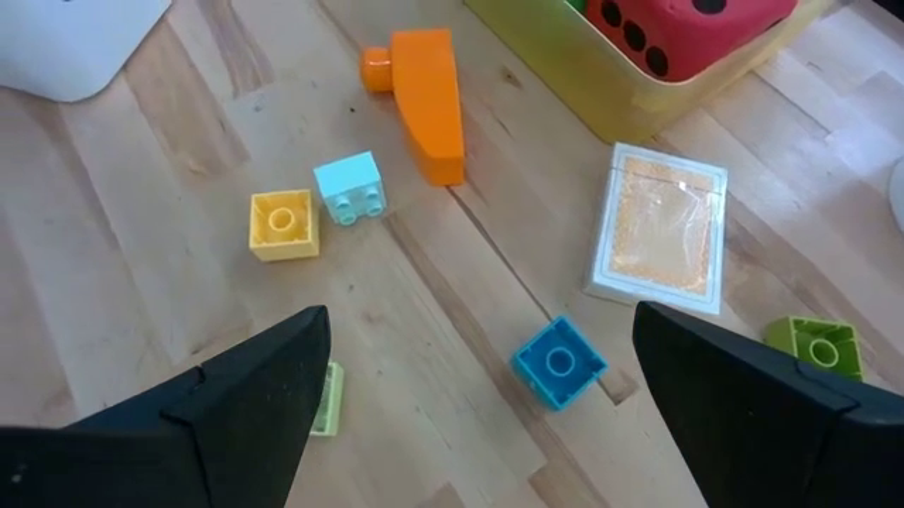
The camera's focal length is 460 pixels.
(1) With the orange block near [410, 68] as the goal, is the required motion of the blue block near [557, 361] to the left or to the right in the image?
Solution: left
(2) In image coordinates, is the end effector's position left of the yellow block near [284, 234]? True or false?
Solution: false
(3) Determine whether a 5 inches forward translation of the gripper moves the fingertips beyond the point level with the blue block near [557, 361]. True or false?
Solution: true
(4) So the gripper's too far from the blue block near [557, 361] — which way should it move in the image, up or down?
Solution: down
